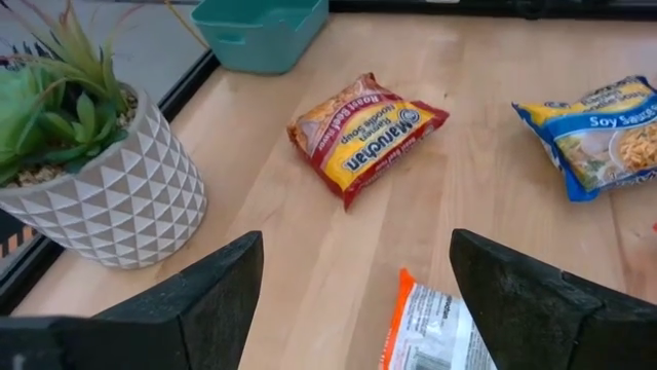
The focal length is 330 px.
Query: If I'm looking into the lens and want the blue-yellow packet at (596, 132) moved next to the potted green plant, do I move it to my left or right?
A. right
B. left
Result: A
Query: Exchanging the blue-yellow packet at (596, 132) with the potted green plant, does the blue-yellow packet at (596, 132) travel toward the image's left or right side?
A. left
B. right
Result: A
